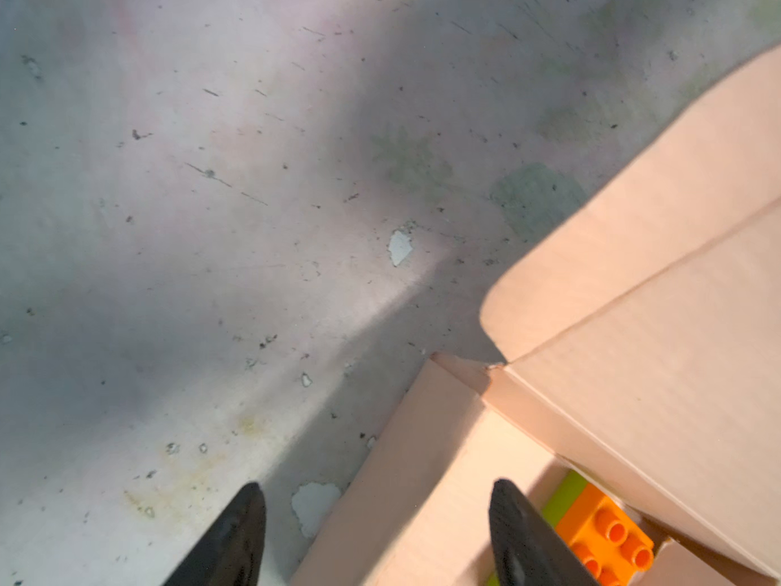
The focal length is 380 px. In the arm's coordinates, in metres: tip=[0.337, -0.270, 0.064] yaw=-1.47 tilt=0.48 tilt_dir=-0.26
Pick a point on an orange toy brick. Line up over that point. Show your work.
Orange toy brick: at (601, 535)
Going straight down, the gripper lands at: (345, 413)
Error right in the picture ≈ 0.096 m
Error up in the picture ≈ -0.042 m
Picture right, in the arm's axes = (cos(yaw), sin(yaw)) = (cos(-1.47), sin(-1.47)) = (0.101, -0.995)
Picture up, in the arm's axes = (-sin(yaw), cos(yaw)) = (0.995, 0.101)
Move = error right × picture right + error up × picture up = 0.096 × (0.101, -0.995) + (-0.042) × (0.995, 0.101) = (-0.032, -0.100) m
Target = tip + move = (0.337, -0.270) + (-0.032, -0.100) = (0.305, -0.370) m
Length of the move = √((-0.032)² + (-0.100)²) = 0.105 m
Lined up before moving (within 0.02 m)? 0.105 ≥ 0.02, so no
